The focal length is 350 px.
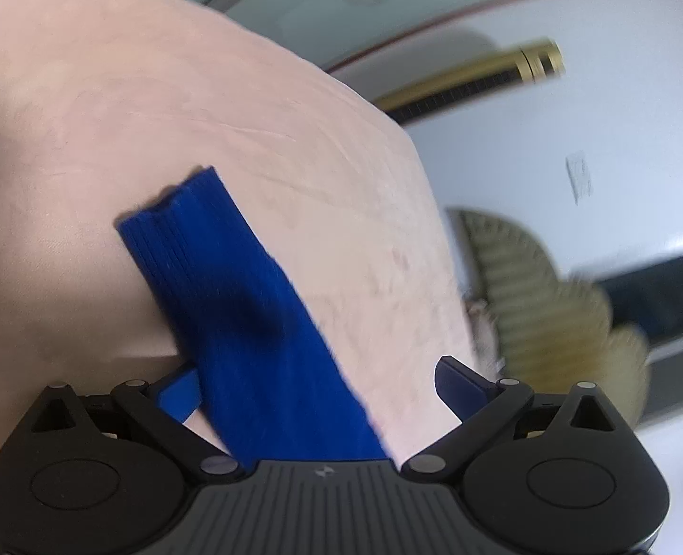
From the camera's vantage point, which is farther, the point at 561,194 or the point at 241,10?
the point at 561,194

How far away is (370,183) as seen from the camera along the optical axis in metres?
0.342

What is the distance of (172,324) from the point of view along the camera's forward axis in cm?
11.9

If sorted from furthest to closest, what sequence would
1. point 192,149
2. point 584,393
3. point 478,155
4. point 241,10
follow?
point 478,155 > point 241,10 > point 192,149 > point 584,393

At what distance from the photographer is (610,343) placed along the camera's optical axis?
1240mm

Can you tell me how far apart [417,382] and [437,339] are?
0.119 m

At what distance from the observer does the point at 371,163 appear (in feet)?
1.178

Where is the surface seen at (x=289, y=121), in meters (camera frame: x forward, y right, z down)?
(0.227, -0.035, -0.108)

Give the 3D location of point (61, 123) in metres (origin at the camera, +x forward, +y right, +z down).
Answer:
(0.085, -0.095, -0.053)

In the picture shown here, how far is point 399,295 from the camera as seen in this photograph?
34.5 centimetres

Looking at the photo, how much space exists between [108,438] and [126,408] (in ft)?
0.048

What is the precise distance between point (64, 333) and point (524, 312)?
60.28 inches

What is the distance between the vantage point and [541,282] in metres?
1.283

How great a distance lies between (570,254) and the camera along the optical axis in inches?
48.76

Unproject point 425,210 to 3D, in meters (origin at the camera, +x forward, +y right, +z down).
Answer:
(0.544, 0.133, -0.105)

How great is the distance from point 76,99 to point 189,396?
4.63 inches

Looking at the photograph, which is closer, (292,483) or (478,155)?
(292,483)

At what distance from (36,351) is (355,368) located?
195 mm

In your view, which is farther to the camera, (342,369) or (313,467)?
(342,369)

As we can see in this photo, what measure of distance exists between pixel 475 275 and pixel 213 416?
1409mm

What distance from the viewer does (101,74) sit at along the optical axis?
99mm

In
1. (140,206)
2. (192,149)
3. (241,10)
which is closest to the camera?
(140,206)

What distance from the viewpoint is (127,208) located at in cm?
11.0
